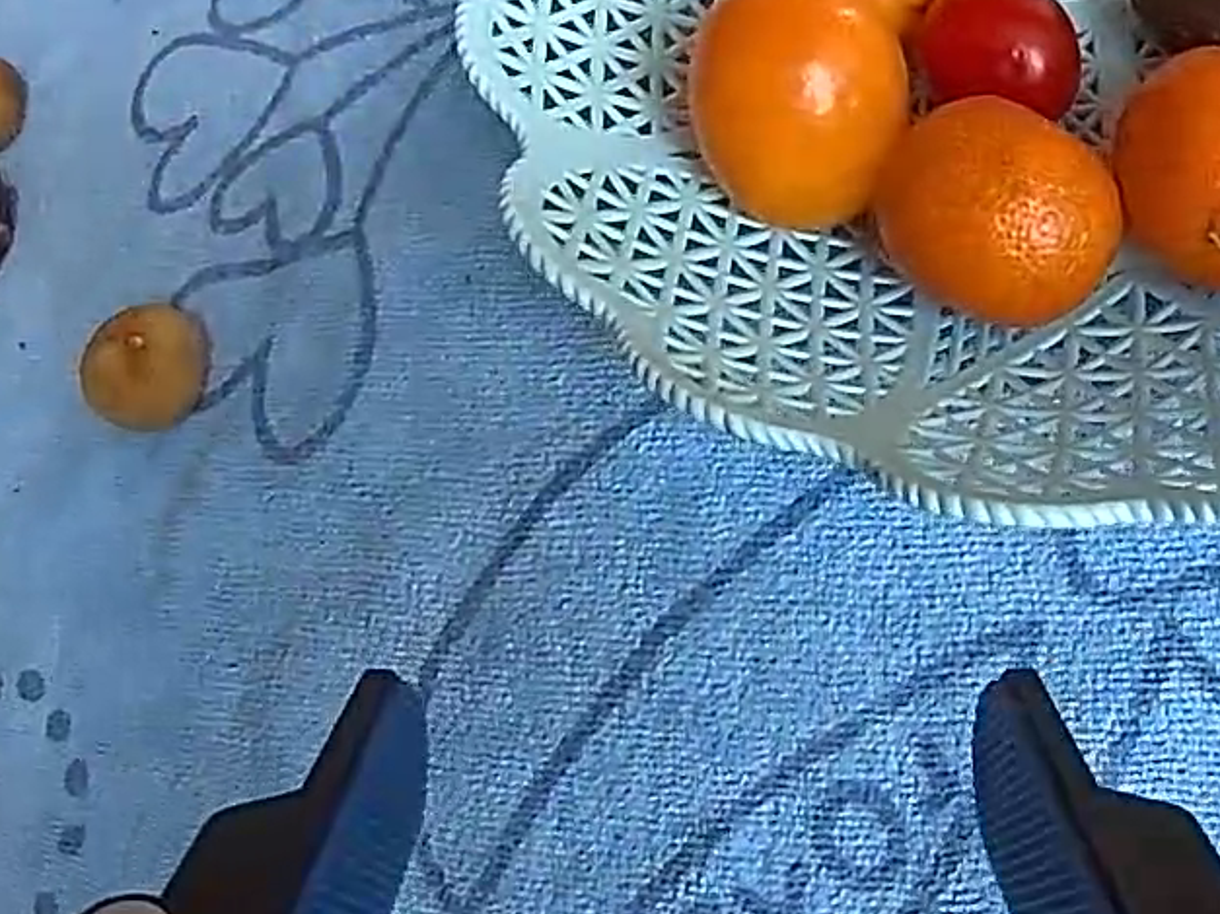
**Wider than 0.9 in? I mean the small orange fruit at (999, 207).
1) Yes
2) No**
1

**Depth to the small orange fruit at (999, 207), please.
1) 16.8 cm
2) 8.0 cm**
1

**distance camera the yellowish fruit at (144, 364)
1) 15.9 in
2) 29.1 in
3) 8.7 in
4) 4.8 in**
3

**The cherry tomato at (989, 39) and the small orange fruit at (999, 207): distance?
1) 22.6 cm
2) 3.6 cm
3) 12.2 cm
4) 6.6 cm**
2

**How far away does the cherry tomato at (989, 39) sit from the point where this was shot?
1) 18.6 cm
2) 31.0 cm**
1

